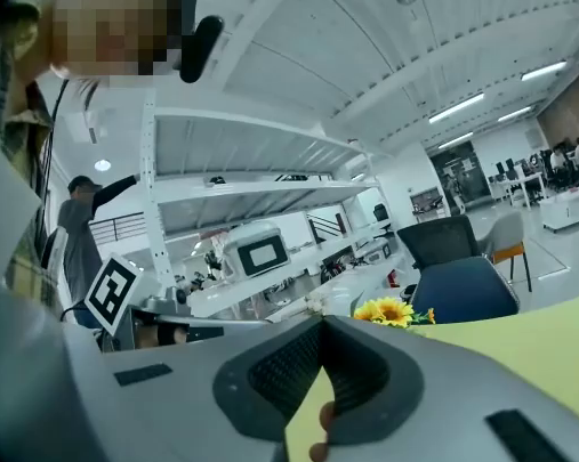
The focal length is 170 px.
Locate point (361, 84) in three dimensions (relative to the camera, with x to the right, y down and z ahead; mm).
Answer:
(929, -2107, 1877)

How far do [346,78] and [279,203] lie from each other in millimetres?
2008

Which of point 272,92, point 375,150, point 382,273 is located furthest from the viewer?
point 375,150

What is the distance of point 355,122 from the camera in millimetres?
2866

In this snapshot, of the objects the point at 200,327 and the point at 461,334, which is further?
the point at 461,334

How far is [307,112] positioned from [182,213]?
224.7 cm

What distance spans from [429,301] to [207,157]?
1.523m

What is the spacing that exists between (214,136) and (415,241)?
1.433 m

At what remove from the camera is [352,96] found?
211.7 centimetres

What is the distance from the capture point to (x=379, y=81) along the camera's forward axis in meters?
1.805

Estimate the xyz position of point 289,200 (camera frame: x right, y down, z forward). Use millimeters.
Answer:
(-3, -239, 1333)

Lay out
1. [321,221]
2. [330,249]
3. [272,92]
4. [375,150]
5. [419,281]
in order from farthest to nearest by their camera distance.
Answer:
[321,221], [375,150], [272,92], [330,249], [419,281]

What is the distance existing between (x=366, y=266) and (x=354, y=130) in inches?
117.22

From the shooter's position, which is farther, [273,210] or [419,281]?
[273,210]

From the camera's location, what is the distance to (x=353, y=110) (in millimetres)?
2255

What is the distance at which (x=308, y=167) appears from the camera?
184.9cm

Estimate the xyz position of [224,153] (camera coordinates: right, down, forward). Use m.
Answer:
(-0.469, -0.539, 1.153)

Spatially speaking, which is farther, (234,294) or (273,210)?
(273,210)

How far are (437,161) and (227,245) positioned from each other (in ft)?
21.654

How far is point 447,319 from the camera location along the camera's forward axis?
0.435 metres

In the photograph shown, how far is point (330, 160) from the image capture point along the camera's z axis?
181.7 cm

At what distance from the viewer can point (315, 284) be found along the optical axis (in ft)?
12.366

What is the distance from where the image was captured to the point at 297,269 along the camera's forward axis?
2.679ft
